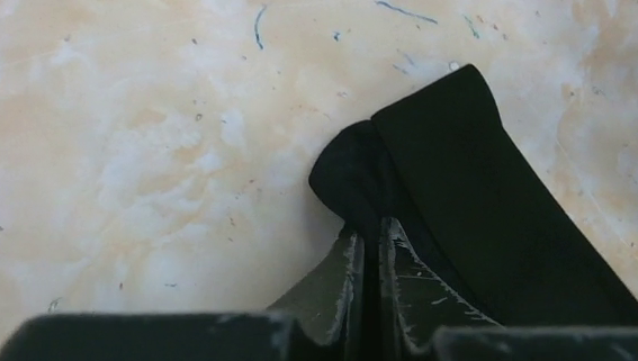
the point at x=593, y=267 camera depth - 0.151 m
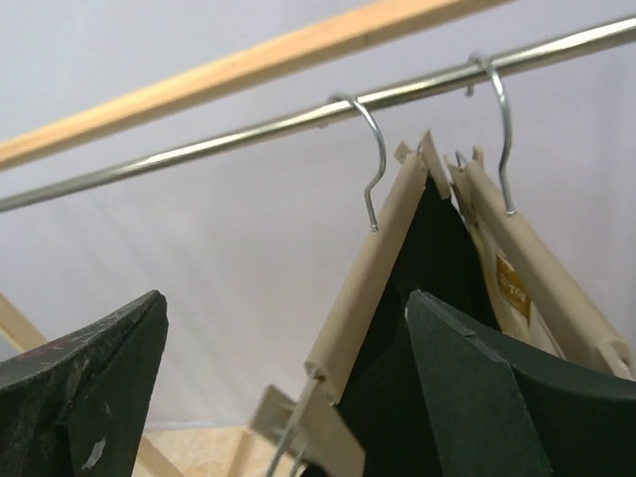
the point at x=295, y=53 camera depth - 0.204 m
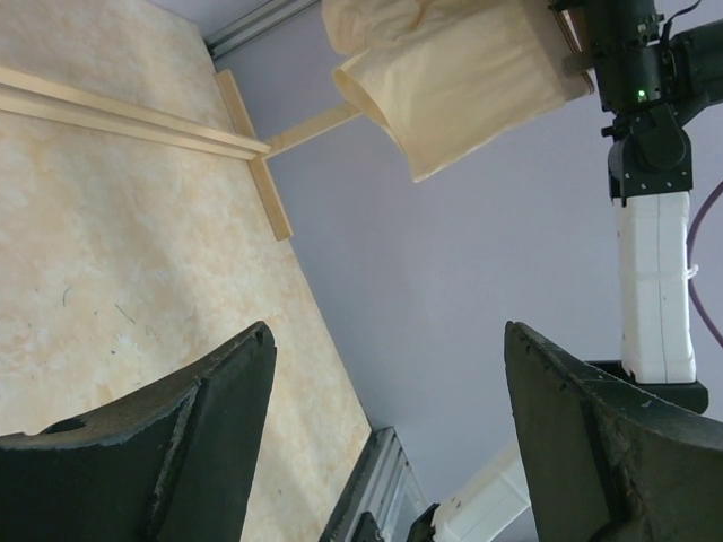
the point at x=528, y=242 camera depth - 0.766 m
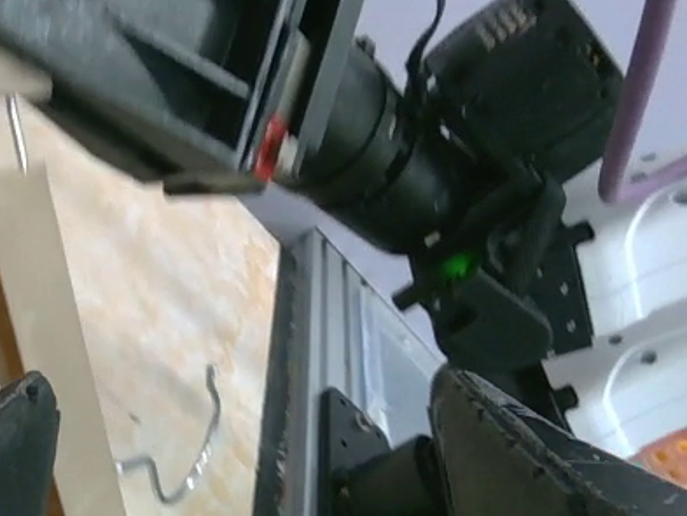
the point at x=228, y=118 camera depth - 0.217 m
